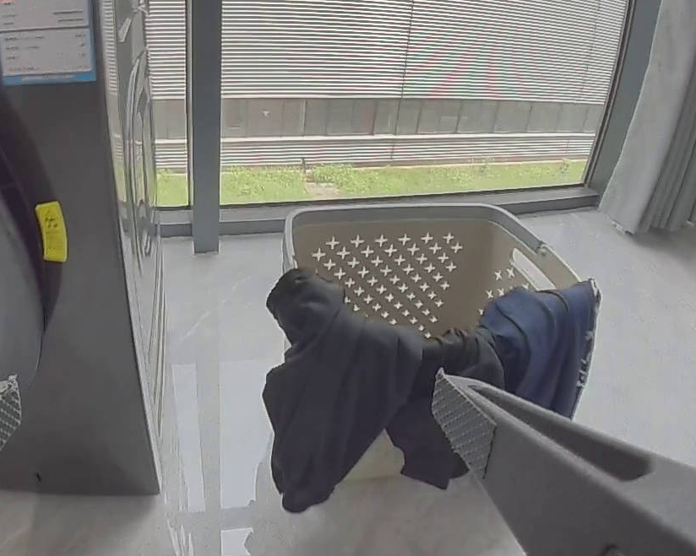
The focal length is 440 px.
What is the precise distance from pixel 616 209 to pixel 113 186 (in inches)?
65.58

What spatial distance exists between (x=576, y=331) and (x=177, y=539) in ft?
1.896

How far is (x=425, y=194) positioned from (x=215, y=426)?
39.38 inches

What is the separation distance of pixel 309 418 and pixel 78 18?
42.0cm

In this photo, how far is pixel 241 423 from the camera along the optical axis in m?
0.742

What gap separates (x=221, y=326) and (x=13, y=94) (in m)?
0.731

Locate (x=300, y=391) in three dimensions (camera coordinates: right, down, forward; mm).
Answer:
(-46, 118, 462)

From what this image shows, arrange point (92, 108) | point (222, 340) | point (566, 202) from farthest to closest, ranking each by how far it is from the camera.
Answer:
point (566, 202) → point (222, 340) → point (92, 108)

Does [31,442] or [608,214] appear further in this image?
[608,214]

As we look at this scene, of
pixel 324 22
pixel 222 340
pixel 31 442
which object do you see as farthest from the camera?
pixel 324 22

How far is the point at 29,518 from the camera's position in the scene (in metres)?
0.509

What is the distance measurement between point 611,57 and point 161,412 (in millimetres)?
1765

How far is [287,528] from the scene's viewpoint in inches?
24.43

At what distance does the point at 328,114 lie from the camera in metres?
1.155

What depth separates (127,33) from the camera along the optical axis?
0.288 m

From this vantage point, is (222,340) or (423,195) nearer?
(222,340)

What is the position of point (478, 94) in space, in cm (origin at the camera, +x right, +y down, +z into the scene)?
(42.3, -53.8, 129.3)

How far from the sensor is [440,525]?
26.24 inches

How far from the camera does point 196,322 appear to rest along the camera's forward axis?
2.961 ft

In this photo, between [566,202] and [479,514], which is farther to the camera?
[566,202]

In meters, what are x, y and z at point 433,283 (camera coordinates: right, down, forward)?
(0.149, 0.011, 0.798)

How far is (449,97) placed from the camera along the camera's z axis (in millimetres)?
1263

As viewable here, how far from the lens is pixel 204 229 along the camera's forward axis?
1.054m
